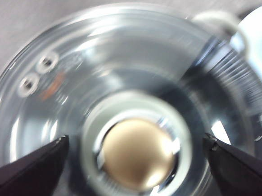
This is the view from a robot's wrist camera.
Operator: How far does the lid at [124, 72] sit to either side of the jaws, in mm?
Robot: left: 11 millimetres
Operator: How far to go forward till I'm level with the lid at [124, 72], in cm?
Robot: about 8.1 centimetres
